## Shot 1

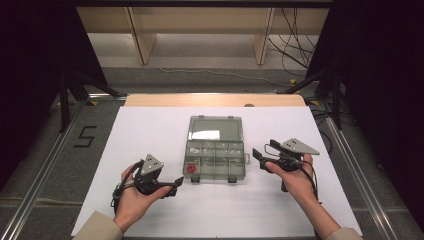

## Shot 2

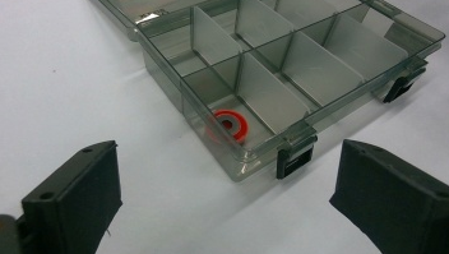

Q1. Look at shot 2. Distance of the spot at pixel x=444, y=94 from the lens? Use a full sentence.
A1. The spot at pixel x=444, y=94 appears at a camera distance of 244 millimeters.

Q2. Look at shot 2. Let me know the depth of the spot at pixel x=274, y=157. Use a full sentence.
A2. The distance between the lens and the spot at pixel x=274, y=157 is 178 millimeters.

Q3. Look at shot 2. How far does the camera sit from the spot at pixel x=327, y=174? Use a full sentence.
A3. The distance from the camera to the spot at pixel x=327, y=174 is 186 millimeters.

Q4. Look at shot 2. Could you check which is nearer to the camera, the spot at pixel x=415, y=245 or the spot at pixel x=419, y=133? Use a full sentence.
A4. The nearer to the camera, of the spot at pixel x=415, y=245 and the spot at pixel x=419, y=133, is the spot at pixel x=415, y=245.

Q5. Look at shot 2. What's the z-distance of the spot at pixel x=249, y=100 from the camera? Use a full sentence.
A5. The spot at pixel x=249, y=100 is at a depth of 207 millimeters.

